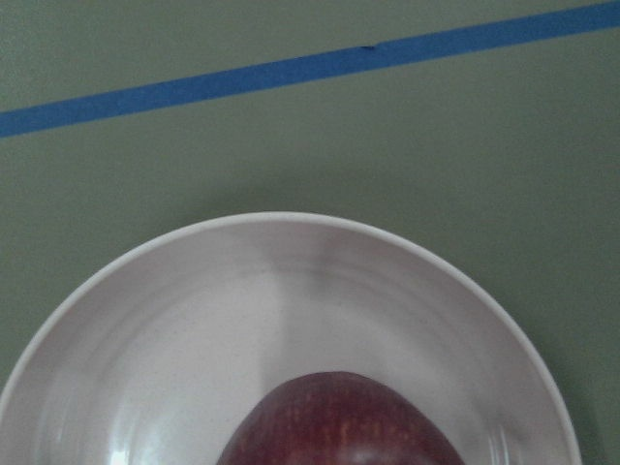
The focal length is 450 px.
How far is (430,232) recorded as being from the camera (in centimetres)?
17.5

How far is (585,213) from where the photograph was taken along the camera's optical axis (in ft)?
0.570

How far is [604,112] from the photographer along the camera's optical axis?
173 mm

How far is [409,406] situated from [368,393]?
1.6 cm

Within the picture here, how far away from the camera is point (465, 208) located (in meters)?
0.175

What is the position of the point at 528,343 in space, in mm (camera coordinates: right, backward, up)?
(72, -148, -36)

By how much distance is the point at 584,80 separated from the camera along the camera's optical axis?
17.4 cm

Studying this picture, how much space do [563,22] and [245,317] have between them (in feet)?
0.549

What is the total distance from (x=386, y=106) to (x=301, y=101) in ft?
0.108

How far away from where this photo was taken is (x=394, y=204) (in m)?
0.175

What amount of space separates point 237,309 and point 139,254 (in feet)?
0.140

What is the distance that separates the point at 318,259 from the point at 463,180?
6.5cm

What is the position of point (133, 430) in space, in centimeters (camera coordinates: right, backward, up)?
(-6.9, -17.5, -7.7)

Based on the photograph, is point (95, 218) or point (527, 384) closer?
point (527, 384)

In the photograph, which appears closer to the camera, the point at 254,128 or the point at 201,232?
the point at 201,232

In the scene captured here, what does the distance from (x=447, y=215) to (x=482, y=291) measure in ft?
0.117

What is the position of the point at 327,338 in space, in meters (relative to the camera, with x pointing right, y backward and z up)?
(0.007, -0.172, -0.040)

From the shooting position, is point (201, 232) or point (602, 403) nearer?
point (201, 232)

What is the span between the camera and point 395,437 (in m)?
0.138

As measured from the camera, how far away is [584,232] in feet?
0.570

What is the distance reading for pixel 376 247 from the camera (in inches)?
6.10
